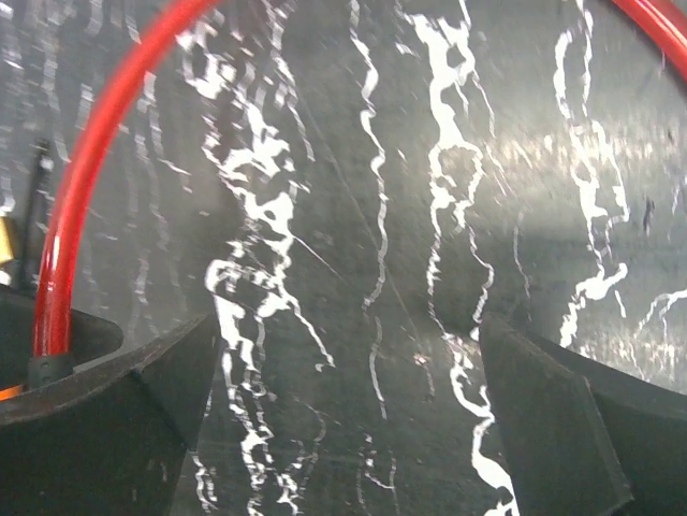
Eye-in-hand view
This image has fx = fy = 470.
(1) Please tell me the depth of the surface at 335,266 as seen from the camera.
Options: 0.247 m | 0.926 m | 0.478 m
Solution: 0.247 m
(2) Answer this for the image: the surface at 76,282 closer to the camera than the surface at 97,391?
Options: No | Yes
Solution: No
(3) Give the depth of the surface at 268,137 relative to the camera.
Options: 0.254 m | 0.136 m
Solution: 0.254 m
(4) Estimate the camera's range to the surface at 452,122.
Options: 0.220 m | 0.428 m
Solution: 0.220 m
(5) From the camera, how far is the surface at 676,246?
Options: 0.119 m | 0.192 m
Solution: 0.192 m
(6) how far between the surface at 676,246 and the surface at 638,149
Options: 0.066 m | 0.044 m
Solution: 0.044 m
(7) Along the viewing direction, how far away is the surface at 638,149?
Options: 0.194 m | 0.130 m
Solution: 0.194 m
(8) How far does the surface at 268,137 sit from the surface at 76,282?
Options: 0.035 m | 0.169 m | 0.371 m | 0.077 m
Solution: 0.169 m
